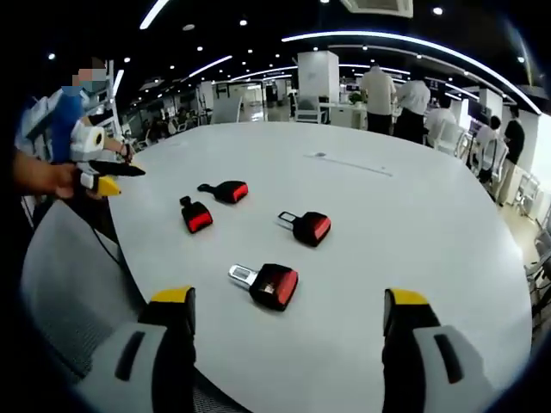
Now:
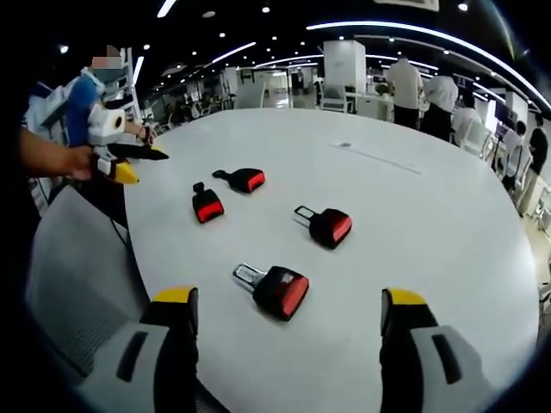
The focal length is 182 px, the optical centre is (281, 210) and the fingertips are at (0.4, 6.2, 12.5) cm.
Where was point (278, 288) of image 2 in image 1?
[271, 283]
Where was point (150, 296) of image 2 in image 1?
[147, 300]
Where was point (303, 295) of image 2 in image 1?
[294, 287]
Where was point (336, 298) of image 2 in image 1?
[323, 289]
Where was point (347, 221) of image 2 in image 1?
[326, 221]
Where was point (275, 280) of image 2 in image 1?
[268, 276]
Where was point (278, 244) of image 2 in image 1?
[265, 246]
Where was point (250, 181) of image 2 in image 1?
[234, 193]
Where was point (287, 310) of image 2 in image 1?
[281, 300]
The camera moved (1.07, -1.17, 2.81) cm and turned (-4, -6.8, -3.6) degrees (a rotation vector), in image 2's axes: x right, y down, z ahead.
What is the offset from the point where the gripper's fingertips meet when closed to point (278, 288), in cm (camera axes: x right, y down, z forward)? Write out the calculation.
Same point in image 1: (271, 283)
Lens distortion: too large to triangulate
Depth by eye ≈ 17.0 cm
Right of the camera ≈ -0.3 cm
Down from the camera ≈ 7.8 cm
Offset = (right, down, depth) - fingertips = (-0.3, 7.8, 17.0) - (0.4, 6.2, 12.5) = (-0.7, 1.6, 4.5) cm
Between the fingers? no
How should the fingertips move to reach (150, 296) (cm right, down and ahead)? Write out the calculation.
Same point in image 1: (147, 300)
Lens distortion: large, but it mostly cancels out here
Corrected for the turn = (147, 300) rotated by (4, 6.8, 3.6) degrees = (177, 272)
Parallax in x = 177 - 150 = 27 px
Pixels from centre = 177 - 281 = -104 px
Depth = (focal length × move right - pixels from centre × move ahead) / parallax = (182 × 1.07 - (-104) × 2.81) / 27 = (194.74 - (-292.24)) / 27 = 486.98 / 27 = 18.0 cm
Right of the camera ≈ -18.0 cm
Down from the camera ≈ 11.7 cm
Offset = (right, down, depth) - fingertips = (-18.0, 11.7, 18.0) - (0.4, 6.2, 12.5) = (-18.4, 5.5, 5.5) cm
Between the fingers? no
